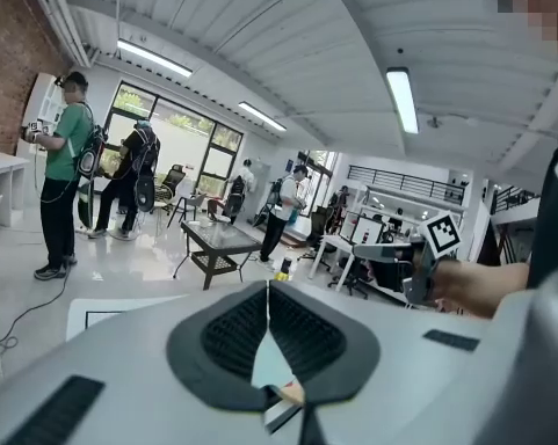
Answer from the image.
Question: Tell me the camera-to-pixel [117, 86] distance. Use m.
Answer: 2.0 m.

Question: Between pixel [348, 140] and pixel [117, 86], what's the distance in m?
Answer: 5.3 m.

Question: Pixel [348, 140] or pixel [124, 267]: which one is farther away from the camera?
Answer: Pixel [348, 140].

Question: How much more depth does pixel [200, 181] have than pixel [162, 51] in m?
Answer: 2.6 m.

